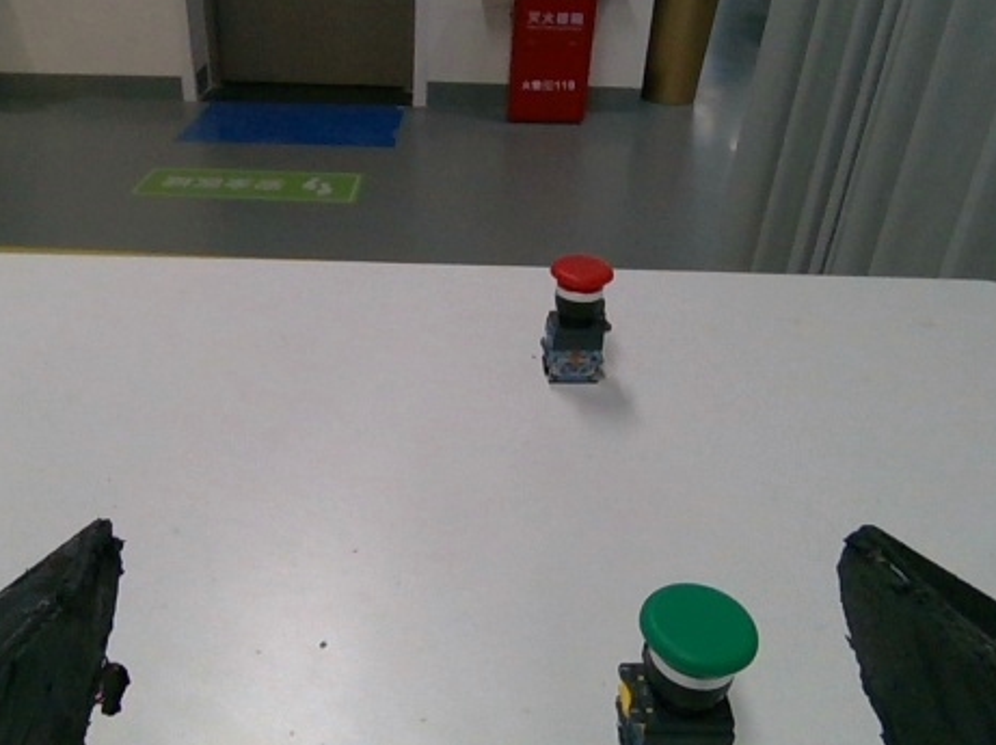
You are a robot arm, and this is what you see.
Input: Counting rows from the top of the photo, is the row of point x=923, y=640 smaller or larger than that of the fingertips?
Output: larger
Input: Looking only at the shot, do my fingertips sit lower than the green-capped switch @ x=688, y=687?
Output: no
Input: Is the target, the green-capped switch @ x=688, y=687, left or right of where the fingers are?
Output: right
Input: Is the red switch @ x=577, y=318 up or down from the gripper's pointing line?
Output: down
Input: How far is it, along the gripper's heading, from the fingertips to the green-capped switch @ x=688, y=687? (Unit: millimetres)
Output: about 105 mm
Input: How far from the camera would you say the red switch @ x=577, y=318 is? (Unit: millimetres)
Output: about 520 mm
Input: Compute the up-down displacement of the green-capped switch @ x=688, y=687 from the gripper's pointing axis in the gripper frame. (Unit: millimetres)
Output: 155 mm down
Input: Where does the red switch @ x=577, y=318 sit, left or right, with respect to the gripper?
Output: right
